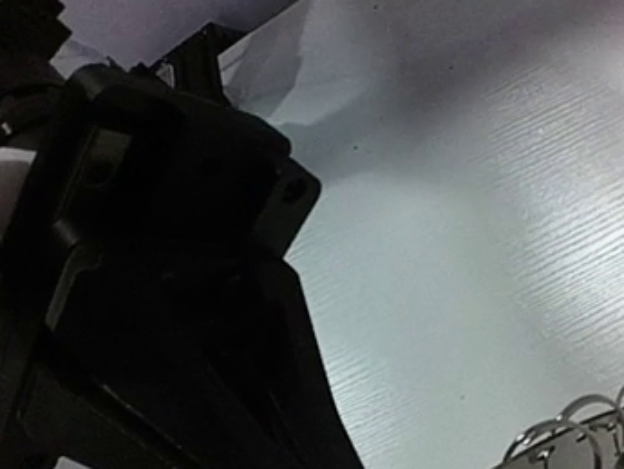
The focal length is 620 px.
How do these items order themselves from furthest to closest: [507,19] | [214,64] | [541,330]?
[214,64]
[507,19]
[541,330]

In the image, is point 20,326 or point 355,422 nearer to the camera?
point 20,326

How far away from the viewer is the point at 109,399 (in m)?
0.115

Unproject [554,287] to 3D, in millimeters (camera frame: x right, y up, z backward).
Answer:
(145, -30, -349)

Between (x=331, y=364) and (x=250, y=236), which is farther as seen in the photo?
(x=331, y=364)

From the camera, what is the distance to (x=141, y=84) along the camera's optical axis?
0.404ft

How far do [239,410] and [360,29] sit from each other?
0.490 m

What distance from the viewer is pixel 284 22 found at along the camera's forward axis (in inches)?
24.22

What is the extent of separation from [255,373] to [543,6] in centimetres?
41.9

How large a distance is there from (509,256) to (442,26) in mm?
224

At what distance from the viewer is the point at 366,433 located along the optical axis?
375 mm

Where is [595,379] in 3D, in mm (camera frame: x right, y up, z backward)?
(158, -79, -312)

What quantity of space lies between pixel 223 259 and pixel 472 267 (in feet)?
0.893

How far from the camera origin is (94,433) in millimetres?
115

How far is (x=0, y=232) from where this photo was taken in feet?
0.411

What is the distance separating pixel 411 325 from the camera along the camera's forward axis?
39.1 centimetres

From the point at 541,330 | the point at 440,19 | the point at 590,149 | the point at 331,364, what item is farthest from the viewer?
the point at 440,19

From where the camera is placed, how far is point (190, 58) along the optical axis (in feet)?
2.202

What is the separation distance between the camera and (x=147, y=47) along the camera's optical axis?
0.708 m

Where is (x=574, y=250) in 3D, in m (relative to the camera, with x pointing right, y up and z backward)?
(0.158, -0.008, -0.352)

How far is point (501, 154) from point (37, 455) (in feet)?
1.165

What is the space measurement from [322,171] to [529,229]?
179mm

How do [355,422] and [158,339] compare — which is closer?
[158,339]
